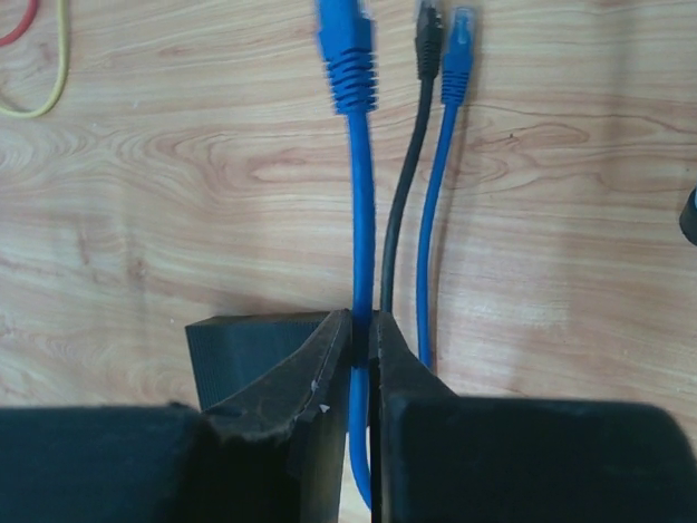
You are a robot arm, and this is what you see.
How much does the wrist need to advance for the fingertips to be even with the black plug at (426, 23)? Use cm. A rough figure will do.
15 centimeters

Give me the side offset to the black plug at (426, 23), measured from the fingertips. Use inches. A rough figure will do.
right: 1 inch

